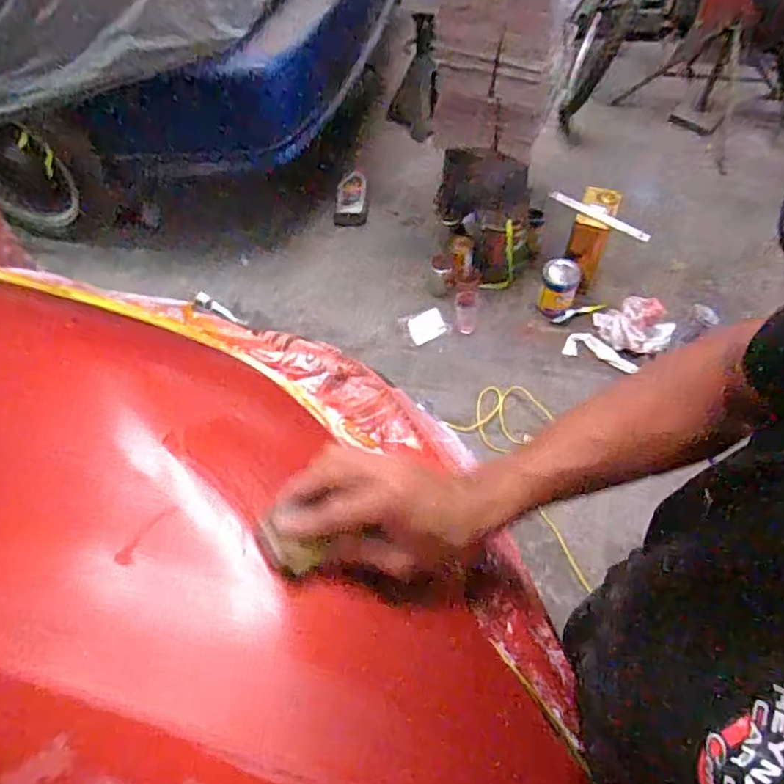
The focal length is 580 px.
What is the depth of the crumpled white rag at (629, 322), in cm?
167.9
